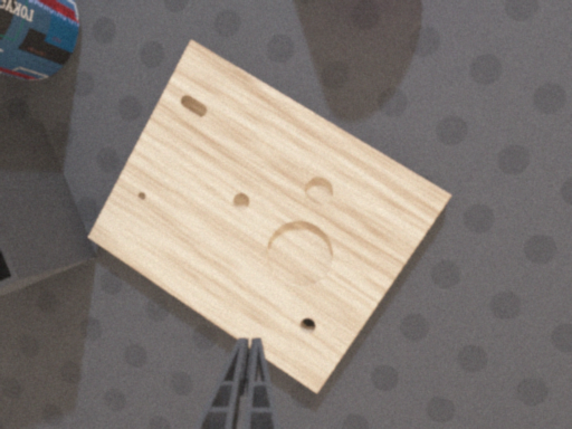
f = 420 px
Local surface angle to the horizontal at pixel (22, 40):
90 deg
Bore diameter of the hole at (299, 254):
42 mm
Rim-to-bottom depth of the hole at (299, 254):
4 mm
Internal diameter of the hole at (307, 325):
10 mm
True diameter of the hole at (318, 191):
18 mm
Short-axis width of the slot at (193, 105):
9 mm
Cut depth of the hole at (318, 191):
3 mm
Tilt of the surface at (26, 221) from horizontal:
90 deg
